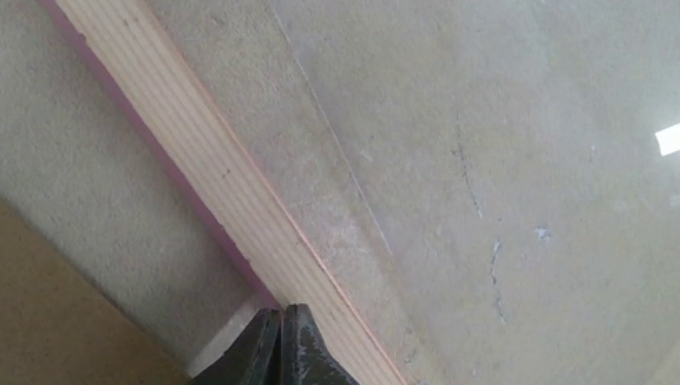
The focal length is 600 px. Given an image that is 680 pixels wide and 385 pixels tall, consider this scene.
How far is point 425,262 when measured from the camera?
0.19m

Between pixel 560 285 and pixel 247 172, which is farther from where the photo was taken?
pixel 560 285

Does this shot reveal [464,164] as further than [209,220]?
Yes

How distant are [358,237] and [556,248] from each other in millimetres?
83

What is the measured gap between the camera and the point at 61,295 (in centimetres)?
14.0

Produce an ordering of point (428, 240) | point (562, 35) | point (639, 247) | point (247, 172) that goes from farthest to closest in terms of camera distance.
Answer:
point (639, 247)
point (562, 35)
point (428, 240)
point (247, 172)

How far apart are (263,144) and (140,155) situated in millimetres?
33

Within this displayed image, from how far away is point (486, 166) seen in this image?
0.20m

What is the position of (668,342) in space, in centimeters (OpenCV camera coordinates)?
(13.8, 6.3, 25.2)

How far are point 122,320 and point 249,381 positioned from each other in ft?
0.22

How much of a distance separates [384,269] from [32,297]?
9.9 centimetres

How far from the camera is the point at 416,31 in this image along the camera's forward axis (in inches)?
7.27

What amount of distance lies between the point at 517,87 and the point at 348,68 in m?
0.07

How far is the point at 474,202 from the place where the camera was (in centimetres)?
19.9

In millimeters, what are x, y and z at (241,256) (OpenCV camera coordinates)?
(-24, 16, 144)

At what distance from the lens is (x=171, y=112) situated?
0.436 feet

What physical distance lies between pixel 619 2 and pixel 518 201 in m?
0.09

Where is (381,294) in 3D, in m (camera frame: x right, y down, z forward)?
(0.013, 0.032, 0.184)

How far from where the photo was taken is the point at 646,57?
0.23 m

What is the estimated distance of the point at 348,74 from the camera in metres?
0.17

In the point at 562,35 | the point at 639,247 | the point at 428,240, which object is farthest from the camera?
the point at 639,247

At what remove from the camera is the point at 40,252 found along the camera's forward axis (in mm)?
137

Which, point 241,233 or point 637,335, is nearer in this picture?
point 241,233
